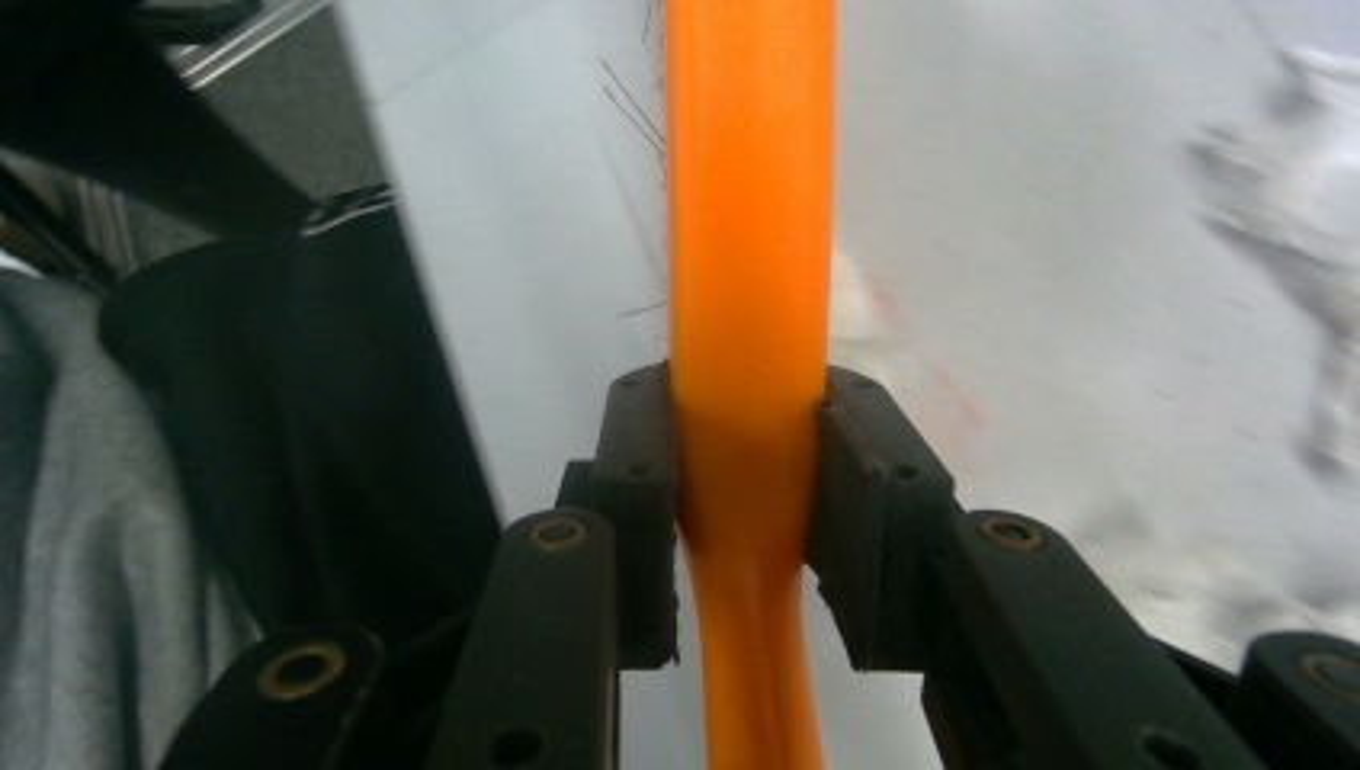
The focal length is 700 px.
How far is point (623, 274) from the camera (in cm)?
17.6
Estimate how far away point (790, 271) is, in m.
0.088
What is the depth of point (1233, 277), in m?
0.140
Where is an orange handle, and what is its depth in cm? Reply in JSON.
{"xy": [748, 46], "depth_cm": 8.3}
